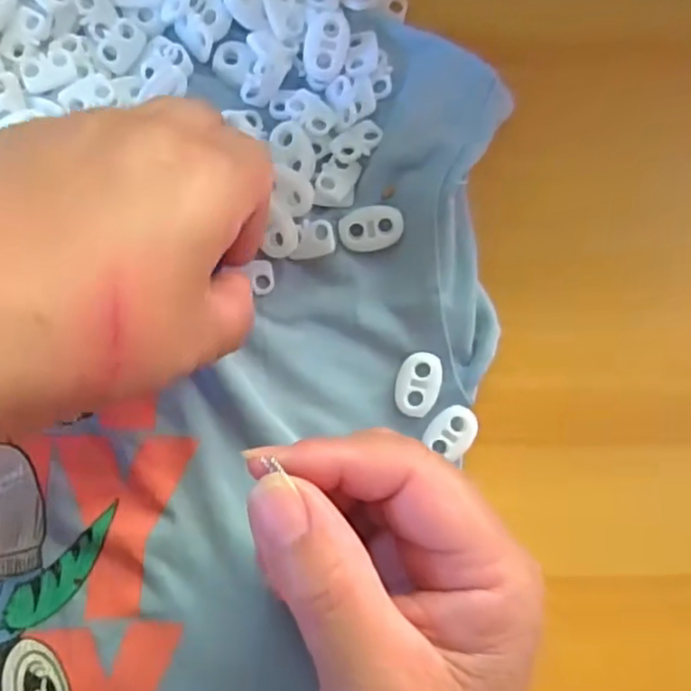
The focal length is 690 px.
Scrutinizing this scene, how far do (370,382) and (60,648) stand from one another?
0.456 ft

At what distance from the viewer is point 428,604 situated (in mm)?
169

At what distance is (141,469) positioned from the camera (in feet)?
0.740

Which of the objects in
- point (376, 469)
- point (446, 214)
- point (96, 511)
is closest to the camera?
point (376, 469)

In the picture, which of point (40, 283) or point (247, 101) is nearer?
point (40, 283)

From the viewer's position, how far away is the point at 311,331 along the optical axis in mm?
246

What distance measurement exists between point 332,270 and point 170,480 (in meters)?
0.093

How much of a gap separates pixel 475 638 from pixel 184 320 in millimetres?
106

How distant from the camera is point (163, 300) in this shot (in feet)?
0.538

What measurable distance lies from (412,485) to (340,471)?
0.018 metres

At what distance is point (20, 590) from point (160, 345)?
0.113m

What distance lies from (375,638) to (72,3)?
22.6cm

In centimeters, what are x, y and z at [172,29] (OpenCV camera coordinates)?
(-6.3, -11.2, 25.3)

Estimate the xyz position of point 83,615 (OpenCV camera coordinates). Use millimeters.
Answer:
(-87, 90, 216)

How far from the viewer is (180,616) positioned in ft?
0.722

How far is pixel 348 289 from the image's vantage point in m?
0.248

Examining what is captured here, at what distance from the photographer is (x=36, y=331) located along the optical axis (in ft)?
0.466

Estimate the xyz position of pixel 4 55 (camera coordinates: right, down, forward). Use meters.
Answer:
(-0.115, -0.098, 0.232)

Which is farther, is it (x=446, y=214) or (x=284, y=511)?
(x=446, y=214)

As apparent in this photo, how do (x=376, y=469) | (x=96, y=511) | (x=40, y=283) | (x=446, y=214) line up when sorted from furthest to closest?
1. (x=446, y=214)
2. (x=96, y=511)
3. (x=376, y=469)
4. (x=40, y=283)

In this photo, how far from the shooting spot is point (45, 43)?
23.6cm

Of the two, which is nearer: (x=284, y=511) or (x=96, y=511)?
(x=284, y=511)

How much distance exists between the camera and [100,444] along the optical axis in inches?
8.88
